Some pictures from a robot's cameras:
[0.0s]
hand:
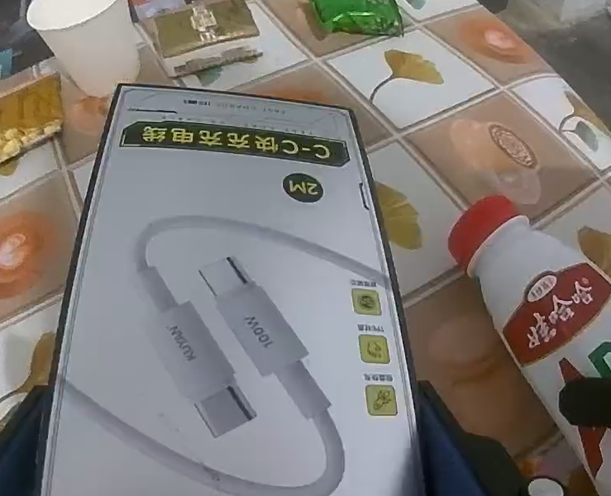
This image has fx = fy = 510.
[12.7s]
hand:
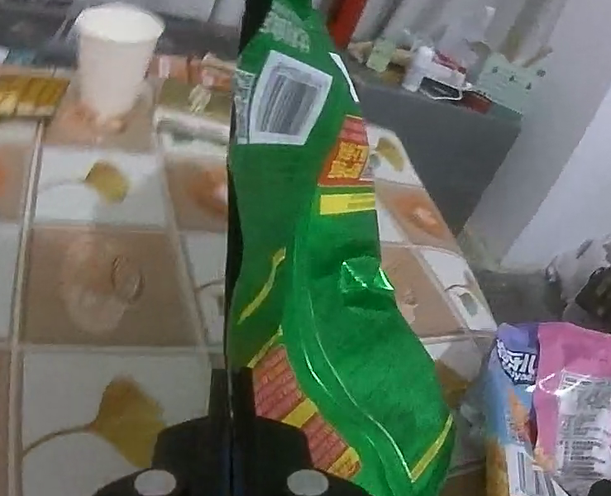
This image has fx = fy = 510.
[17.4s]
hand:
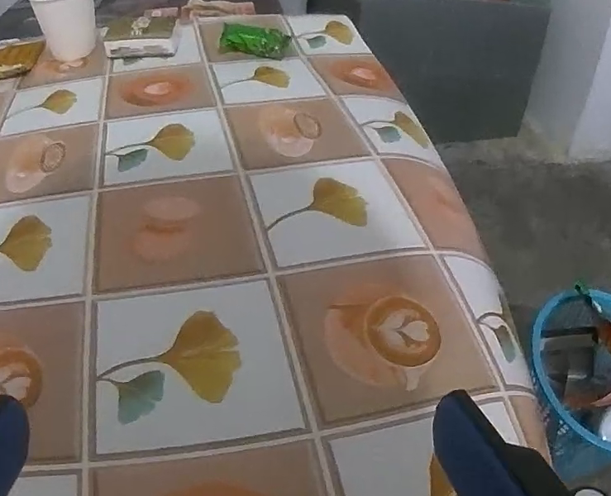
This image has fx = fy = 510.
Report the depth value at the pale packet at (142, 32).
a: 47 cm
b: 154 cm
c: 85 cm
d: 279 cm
a
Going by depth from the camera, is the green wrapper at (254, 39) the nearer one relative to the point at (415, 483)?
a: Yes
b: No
b
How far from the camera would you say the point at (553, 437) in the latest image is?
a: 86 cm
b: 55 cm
b
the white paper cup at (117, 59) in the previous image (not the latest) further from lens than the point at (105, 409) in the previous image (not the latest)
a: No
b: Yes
b
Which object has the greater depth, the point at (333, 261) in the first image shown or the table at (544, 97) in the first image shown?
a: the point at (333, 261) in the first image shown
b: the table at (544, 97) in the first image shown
b
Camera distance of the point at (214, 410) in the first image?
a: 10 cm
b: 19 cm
a
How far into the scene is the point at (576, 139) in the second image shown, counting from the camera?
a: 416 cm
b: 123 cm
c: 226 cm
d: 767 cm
b
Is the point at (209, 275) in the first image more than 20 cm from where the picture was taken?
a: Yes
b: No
b
